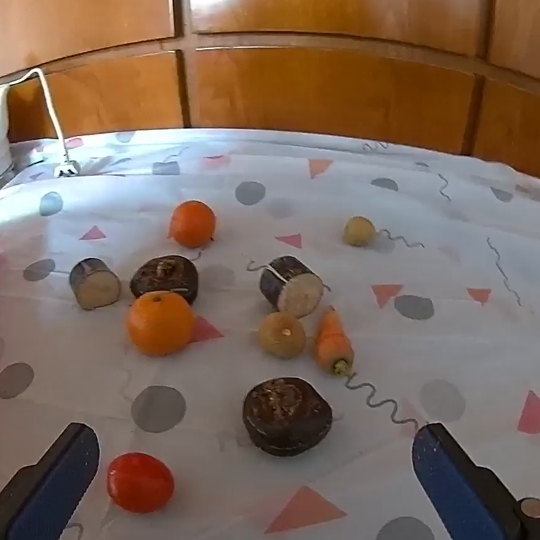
- From the camera's spot, on which side of the red tomato located at x=140, y=482 should I tell someone to look for the carrot, left or right?
- Right
- Printed on a clear overhead transparency and flipped over, which side of the red tomato located at x=140, y=482 would the carrot show up on, right or left?
- Left
- Which fits the blank to make this false, farther from or closer to: 'the red tomato located at x=140, y=482 is ___ the camera than the small yellow-brown fruit located at x=281, y=334'?
- Farther from
- Which has less clearance from the photo's top edge, the small yellow-brown fruit located at x=281, y=334 or the red tomato located at x=140, y=482?
- The small yellow-brown fruit
